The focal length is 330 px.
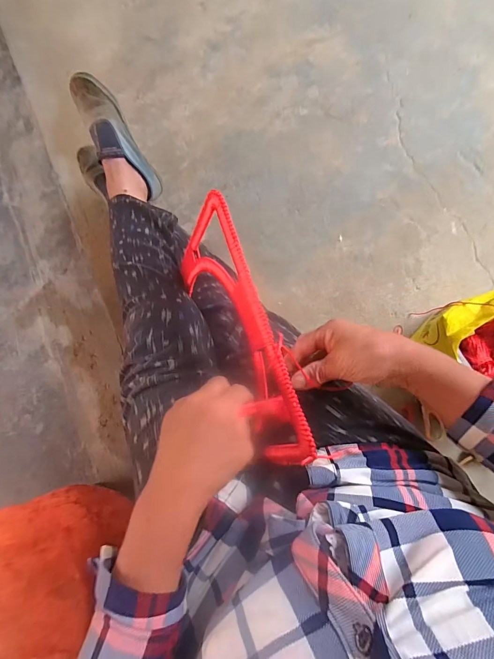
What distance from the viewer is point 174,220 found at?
64.9 cm

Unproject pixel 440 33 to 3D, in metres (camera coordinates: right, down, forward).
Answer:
(0.489, -0.747, 0.846)

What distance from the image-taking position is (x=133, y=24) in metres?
0.893

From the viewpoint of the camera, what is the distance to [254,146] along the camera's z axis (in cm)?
82.5

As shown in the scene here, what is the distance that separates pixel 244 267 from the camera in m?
0.367

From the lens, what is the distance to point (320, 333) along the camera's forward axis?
37.1 cm

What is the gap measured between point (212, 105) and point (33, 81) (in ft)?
1.562

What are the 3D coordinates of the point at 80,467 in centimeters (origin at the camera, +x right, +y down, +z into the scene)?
(-40.4, 33.5, 81.3)

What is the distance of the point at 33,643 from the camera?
50.2cm

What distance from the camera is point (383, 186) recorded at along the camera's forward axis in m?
0.814

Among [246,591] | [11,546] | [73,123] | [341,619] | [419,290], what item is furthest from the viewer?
[73,123]

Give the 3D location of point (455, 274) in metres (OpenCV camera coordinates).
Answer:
(0.484, -0.127, 0.776)

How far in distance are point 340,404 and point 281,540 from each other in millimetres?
159

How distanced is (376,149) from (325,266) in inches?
12.62

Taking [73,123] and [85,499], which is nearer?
[85,499]

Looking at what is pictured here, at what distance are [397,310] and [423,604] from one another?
0.646 metres

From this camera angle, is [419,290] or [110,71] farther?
[110,71]

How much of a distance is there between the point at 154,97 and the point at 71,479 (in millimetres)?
976

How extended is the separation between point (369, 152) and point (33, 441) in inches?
42.87

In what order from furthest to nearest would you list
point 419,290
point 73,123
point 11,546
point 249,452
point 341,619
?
point 73,123
point 419,290
point 11,546
point 249,452
point 341,619

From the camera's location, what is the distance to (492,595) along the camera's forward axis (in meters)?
0.212

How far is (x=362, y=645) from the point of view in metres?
0.206

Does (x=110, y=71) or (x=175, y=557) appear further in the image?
(x=110, y=71)
